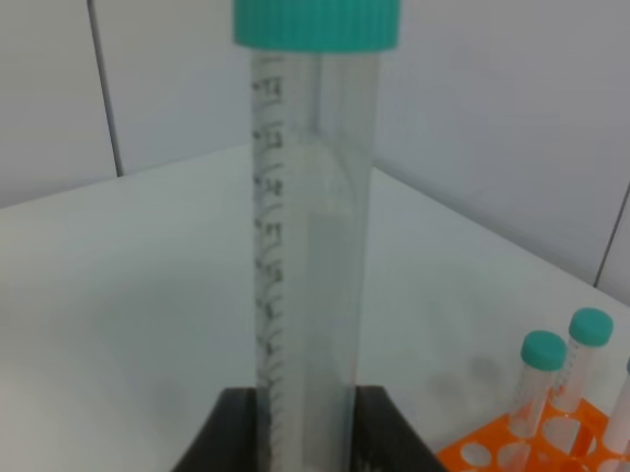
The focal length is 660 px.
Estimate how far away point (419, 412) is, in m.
0.449
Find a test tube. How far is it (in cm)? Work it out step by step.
Position in the image: (592, 326)
Edges: (554, 407), (599, 309)
Size in the image = √((599 - 554)² + (407 - 309)²) = 108 px
Real size ≈ 6.4 cm
Depth = focal length · real size / size in the image = 660 · 6.4 / 108 = 39.1 cm
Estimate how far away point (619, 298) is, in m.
0.564
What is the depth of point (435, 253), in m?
0.610
